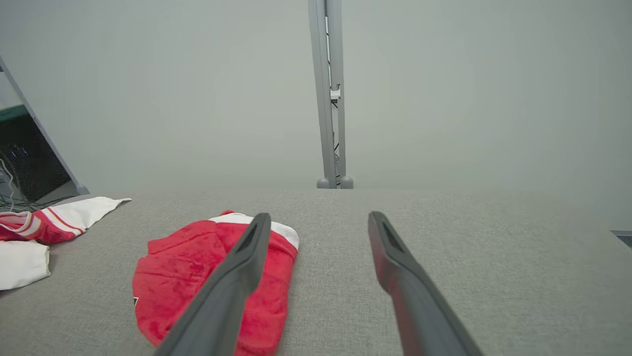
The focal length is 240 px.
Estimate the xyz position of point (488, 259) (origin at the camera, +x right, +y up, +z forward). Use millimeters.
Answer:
(199, -72, 276)

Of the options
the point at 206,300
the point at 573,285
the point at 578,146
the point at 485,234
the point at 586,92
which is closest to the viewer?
the point at 206,300

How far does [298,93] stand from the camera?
2.083ft

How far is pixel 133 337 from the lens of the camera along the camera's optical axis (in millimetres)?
227

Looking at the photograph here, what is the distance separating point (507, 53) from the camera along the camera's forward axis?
0.518m

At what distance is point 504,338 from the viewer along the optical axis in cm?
20.0

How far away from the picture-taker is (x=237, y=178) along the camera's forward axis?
0.796 metres

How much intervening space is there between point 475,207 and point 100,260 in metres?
0.546

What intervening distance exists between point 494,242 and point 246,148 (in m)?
0.650

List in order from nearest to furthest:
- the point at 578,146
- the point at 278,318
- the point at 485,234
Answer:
1. the point at 278,318
2. the point at 485,234
3. the point at 578,146

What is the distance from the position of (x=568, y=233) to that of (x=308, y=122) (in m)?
0.567

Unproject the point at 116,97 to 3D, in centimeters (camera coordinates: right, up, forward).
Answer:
(-60.0, 29.9, 71.1)

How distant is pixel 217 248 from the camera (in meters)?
0.242

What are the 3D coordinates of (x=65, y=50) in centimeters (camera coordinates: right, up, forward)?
(-71.8, 42.1, 65.3)

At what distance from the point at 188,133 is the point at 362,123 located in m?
0.521

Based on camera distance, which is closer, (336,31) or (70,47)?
(336,31)

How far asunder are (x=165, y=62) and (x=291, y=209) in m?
0.581

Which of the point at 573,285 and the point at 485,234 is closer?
the point at 573,285

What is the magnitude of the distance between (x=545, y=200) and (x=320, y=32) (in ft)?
1.841

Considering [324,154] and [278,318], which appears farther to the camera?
[324,154]

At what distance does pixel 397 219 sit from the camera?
1.151ft

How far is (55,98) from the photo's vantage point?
0.736 metres

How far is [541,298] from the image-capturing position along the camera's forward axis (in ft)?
0.753
